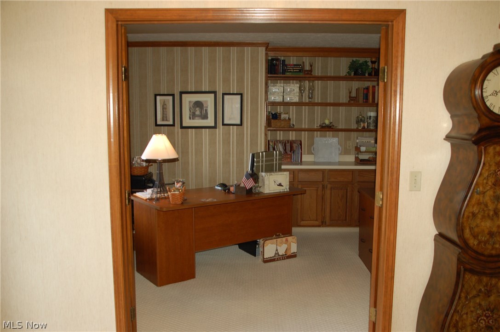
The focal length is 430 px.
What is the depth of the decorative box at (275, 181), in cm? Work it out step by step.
Edge pixels: (258, 182), (289, 182)
Real size ~ 32.1 cm
Size in pixels = 289 - 258 = 31 px
Distance from the camera = focal length * real size / size in pixels = 430 * 32.1 / 31 = 445.3 cm
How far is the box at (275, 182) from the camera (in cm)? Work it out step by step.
Edge pixels: (258, 182), (289, 182)
Real size ~ 32.1 cm
Size in pixels = 289 - 258 = 31 px
Distance from the camera = focal length * real size / size in pixels = 430 * 32.1 / 31 = 445.3 cm
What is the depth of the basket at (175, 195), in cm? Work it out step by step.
Edge pixels: (167, 193), (184, 193)
Real size ~ 15.3 cm
Size in pixels = 184 - 167 = 17 px
Distance from the camera = focal length * real size / size in pixels = 430 * 15.3 / 17 = 387.0 cm
